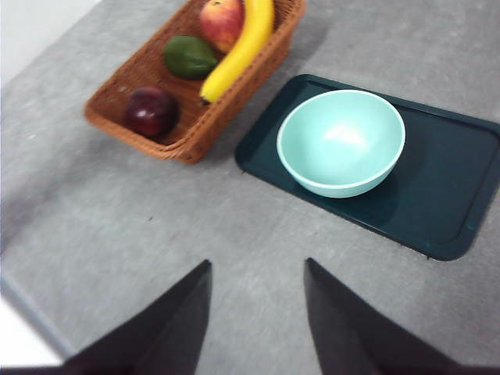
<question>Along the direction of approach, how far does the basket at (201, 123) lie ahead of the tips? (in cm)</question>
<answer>29</answer>
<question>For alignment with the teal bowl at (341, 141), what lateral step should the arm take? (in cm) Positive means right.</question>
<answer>10</answer>
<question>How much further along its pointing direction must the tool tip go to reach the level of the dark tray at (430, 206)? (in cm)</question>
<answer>21</answer>
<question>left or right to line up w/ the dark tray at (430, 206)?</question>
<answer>right</answer>
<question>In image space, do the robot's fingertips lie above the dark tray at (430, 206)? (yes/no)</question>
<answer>no</answer>
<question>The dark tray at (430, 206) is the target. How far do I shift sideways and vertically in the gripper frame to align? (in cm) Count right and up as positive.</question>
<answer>17, -7</answer>
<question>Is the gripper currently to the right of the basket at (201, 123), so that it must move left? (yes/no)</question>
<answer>yes</answer>
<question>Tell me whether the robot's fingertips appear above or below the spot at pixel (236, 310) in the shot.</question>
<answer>above</answer>
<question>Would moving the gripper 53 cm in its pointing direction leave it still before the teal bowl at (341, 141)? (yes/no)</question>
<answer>no</answer>
